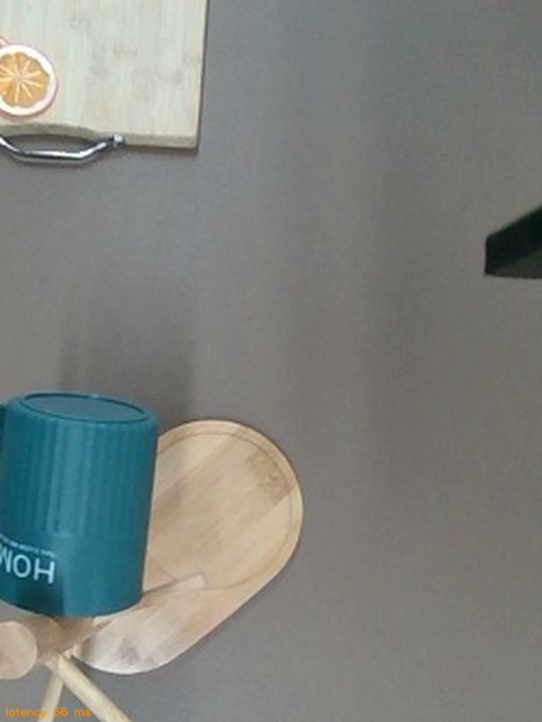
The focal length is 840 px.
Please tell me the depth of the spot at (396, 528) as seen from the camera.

around 645 millimeters

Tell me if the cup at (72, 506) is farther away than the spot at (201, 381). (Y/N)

N

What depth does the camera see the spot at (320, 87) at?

around 732 millimeters

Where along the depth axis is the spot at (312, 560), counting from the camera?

around 634 millimeters

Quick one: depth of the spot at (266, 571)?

around 619 millimeters

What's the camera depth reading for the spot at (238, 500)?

around 631 millimeters

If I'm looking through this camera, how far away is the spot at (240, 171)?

around 708 millimeters

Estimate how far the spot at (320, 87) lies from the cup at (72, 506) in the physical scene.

around 473 millimeters

